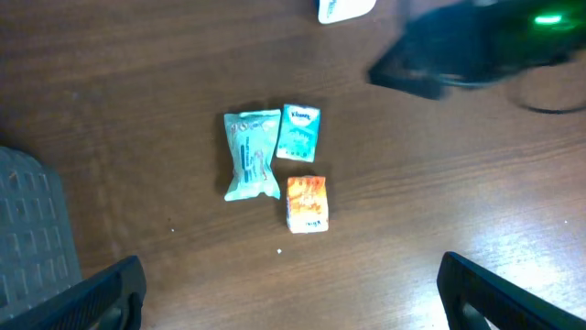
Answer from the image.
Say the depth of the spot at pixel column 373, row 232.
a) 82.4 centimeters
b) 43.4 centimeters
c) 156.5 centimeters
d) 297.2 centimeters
b

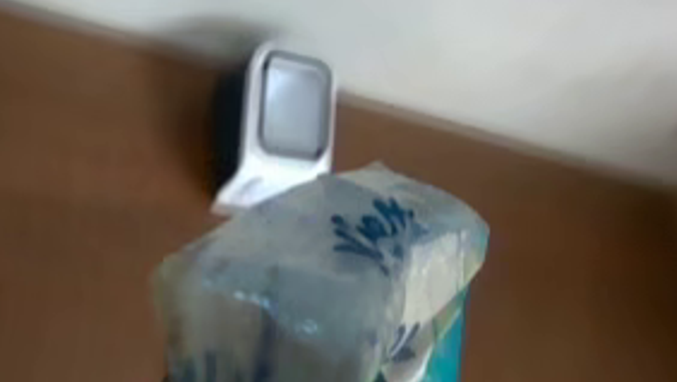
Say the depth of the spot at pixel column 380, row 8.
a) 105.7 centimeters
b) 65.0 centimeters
b

